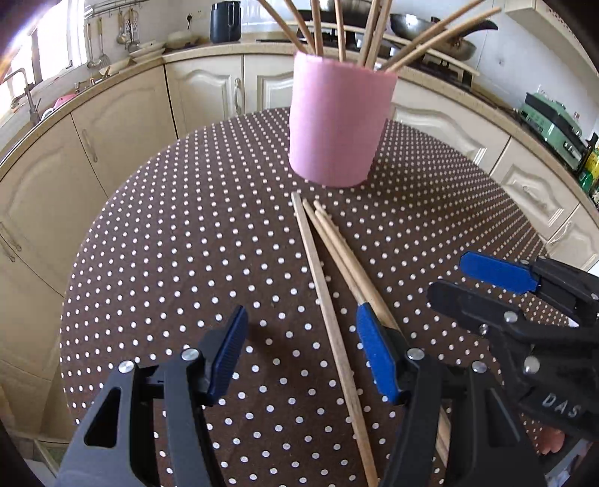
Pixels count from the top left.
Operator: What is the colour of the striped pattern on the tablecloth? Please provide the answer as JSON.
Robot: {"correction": "The tablecloth is not striped; it has a polka-dot pattern.", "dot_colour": "white"}
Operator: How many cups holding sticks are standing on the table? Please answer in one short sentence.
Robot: There is one cup holding sticks on the table.
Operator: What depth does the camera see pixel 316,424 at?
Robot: 9.1 centimetres.
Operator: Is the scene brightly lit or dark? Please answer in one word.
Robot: Bright
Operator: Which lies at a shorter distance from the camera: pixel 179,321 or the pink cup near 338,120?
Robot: Pixel 179,321.
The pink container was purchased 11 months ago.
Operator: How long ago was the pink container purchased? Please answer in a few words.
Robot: 11 months ago
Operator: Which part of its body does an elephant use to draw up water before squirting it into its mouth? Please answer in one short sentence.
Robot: An elephant uses its trunk to draw up water.
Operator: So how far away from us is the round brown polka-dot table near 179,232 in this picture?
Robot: 15.2 centimetres.
